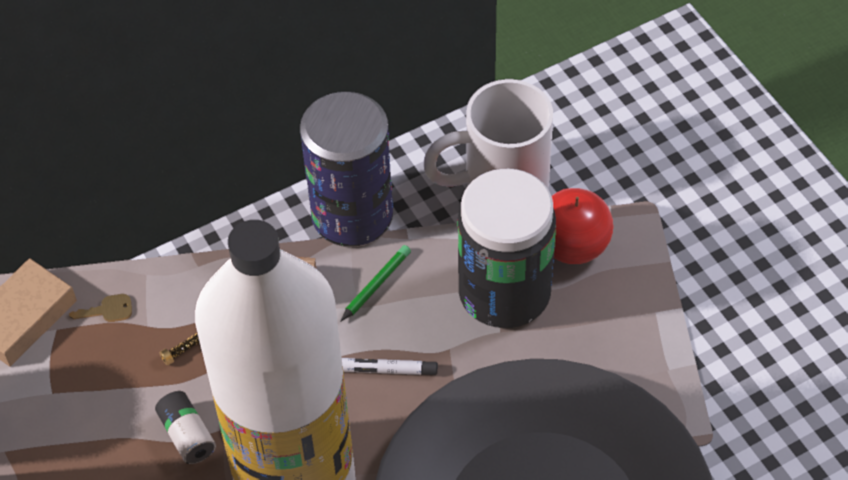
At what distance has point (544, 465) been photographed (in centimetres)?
130.6

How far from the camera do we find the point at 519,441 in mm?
1318

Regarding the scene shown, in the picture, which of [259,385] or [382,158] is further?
[382,158]

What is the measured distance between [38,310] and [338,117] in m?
0.276

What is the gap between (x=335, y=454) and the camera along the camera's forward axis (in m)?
1.219

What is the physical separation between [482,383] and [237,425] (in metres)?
0.234

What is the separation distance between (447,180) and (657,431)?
0.885 feet

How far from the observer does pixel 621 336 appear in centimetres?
137.2

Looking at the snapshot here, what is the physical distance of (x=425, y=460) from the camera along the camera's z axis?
130.1cm

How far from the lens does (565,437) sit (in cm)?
131.9

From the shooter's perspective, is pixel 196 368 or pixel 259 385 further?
pixel 196 368

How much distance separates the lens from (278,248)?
1.055m

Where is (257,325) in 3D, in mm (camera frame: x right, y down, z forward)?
(-100, 52, 1077)

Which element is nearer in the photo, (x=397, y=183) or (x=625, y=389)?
(x=625, y=389)

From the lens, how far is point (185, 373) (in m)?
1.362

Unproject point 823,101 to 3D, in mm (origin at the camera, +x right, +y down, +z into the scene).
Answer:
(547, -189, 2441)

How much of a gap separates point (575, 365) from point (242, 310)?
344mm
